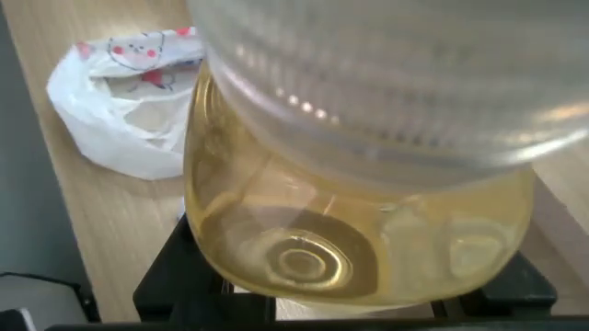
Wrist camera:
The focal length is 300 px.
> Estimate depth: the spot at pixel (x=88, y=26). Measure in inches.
Its depth is about 18.4 in.
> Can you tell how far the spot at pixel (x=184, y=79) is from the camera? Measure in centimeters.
The camera is 46.9 cm from the spot at pixel (x=184, y=79).
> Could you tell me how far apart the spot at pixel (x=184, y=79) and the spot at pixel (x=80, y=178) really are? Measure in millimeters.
205 mm
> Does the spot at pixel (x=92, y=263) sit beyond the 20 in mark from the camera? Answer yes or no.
No.
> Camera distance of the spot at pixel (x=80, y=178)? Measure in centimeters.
The camera is 36.0 cm from the spot at pixel (x=80, y=178).
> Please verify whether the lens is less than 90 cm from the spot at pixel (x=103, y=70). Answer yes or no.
Yes.
